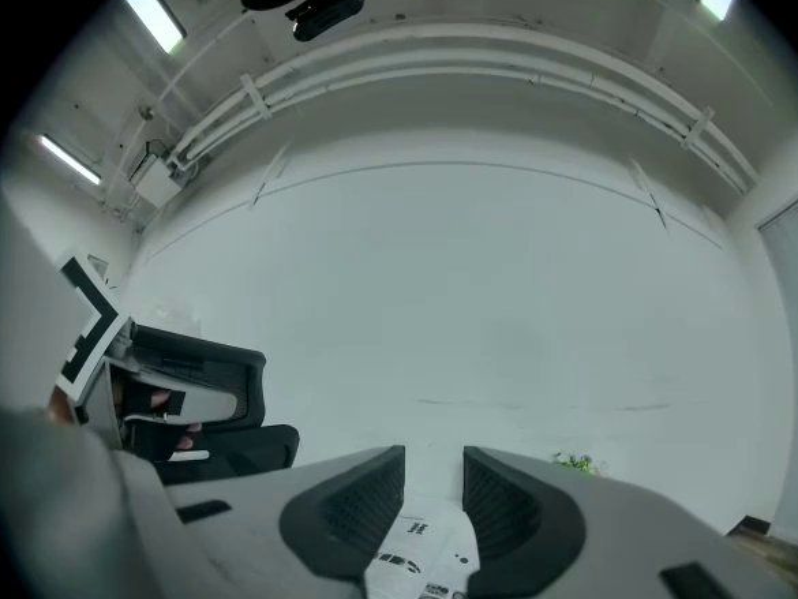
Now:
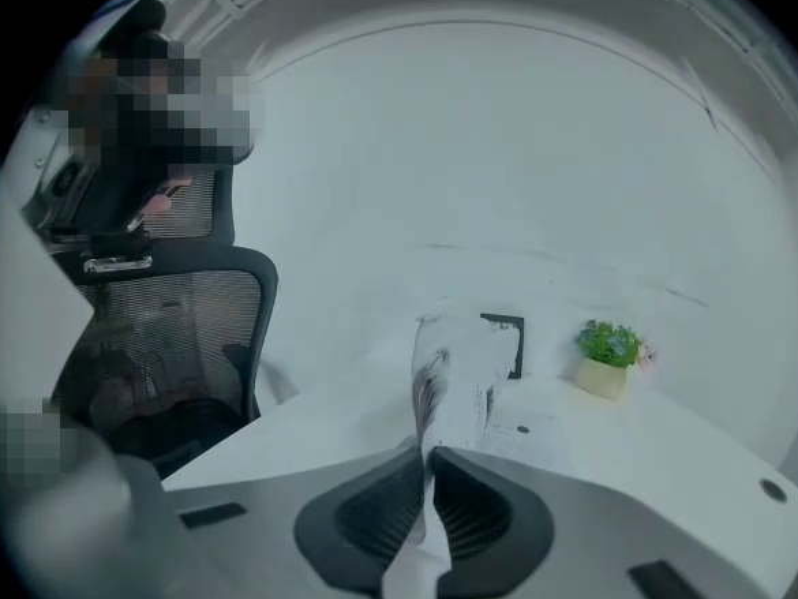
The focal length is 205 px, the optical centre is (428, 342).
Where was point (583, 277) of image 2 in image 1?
[548, 419]
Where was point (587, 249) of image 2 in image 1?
[551, 395]
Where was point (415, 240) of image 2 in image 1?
[409, 395]
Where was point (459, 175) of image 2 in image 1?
[446, 339]
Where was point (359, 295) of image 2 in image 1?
[360, 436]
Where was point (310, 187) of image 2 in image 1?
[319, 329]
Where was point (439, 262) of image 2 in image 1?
[430, 415]
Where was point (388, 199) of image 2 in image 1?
[387, 356]
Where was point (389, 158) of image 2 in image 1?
[389, 317]
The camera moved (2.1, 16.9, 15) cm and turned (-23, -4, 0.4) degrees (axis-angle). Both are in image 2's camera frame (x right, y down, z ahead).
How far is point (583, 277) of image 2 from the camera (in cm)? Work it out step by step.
In image 1: (548, 419)
Lens distortion: too large to triangulate
Estimated depth ≈ 44.6 cm
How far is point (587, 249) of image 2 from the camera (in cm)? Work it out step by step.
In image 1: (551, 395)
Lens distortion: too large to triangulate
Estimated depth ≈ 43.0 cm
